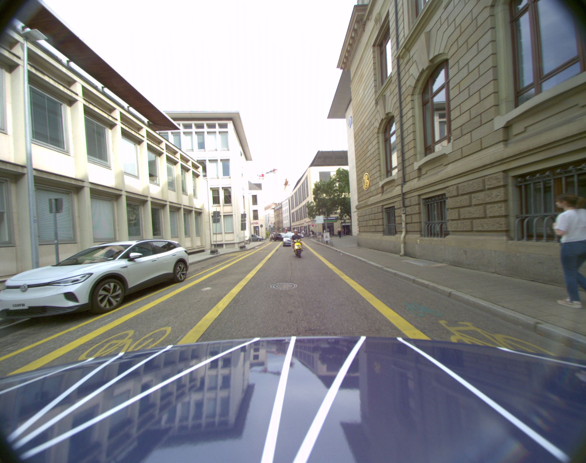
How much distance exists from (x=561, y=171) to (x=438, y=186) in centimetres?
325

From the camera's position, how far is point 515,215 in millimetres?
5157

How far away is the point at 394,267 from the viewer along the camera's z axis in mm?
8228

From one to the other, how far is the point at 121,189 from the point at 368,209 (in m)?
14.7

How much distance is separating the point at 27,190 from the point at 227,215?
16850mm

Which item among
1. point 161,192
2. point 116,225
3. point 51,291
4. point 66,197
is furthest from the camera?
point 161,192

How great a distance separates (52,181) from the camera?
776cm

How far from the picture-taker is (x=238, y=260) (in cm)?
1347

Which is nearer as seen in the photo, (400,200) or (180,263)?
(180,263)

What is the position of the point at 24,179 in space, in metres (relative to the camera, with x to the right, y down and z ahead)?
(-9.07, -1.82, 6.93)

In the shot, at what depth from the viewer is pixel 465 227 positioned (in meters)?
6.45

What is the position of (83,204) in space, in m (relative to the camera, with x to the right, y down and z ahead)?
(-9.11, -1.25, 8.91)

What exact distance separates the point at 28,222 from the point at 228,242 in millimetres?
16928

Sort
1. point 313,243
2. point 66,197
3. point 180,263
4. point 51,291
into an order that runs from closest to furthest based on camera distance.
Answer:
point 51,291 → point 180,263 → point 66,197 → point 313,243

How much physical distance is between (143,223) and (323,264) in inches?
444

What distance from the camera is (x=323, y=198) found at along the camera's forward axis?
1582 inches

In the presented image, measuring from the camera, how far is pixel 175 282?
7.10 metres

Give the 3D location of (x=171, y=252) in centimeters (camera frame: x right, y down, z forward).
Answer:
(-434, 66, 728)

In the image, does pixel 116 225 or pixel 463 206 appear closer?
pixel 463 206

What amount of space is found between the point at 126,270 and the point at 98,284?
29.5 inches

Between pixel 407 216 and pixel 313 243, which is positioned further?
pixel 313 243

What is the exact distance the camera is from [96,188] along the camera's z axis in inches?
374

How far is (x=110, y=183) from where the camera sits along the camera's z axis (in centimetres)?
1061
